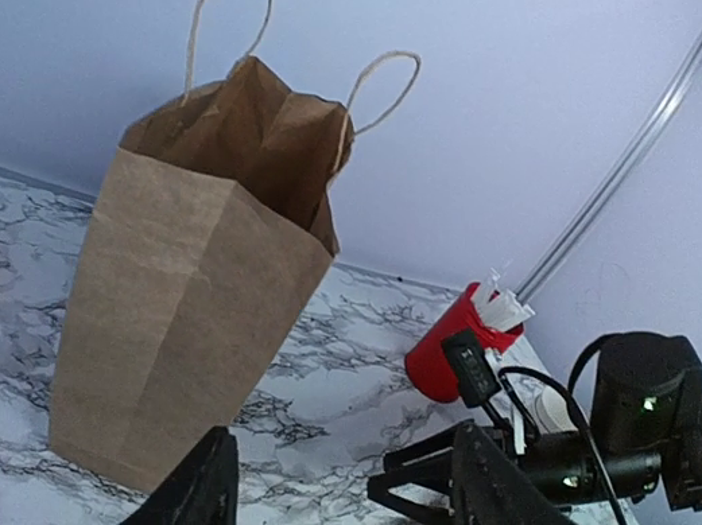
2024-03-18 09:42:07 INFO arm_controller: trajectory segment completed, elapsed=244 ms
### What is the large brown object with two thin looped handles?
A paper bag

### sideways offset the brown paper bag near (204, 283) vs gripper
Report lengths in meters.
left by 0.07 m

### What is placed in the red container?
Thin white items

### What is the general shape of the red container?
Cylindrical, like a cup

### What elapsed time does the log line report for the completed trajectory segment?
244 ms

